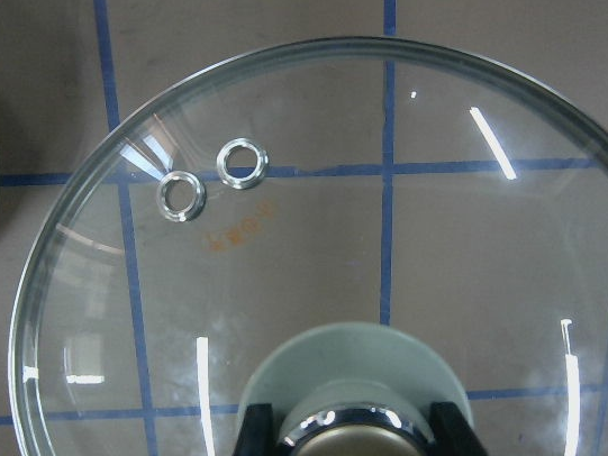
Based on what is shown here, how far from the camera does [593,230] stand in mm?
438

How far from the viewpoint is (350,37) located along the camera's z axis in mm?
194

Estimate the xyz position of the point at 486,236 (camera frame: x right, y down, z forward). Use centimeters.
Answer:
(16.3, 0.8, 46.3)

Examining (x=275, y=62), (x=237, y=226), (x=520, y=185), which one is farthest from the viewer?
(x=520, y=185)

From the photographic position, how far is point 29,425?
195 millimetres

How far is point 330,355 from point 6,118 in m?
0.413

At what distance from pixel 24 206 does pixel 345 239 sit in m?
0.286

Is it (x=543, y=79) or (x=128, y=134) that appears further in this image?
(x=543, y=79)

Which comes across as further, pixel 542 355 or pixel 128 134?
pixel 542 355

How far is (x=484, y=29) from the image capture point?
17.45 inches

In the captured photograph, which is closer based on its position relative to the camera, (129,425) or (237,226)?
(237,226)

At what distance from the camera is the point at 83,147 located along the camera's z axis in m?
0.455

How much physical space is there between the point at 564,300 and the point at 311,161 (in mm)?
254

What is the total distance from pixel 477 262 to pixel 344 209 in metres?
0.131

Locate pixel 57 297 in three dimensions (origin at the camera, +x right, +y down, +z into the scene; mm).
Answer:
(-103, 29, 219)

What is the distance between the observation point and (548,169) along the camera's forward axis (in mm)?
438

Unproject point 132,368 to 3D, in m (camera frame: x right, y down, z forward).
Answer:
(-0.147, 0.121, 0.447)

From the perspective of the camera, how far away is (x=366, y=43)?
7.56 inches

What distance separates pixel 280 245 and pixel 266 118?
0.123 meters

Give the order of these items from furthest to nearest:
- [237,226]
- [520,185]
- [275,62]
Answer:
[520,185], [237,226], [275,62]

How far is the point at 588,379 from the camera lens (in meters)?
0.443

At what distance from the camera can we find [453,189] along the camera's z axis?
457 mm

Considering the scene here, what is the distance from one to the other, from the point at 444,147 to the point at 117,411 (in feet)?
1.194
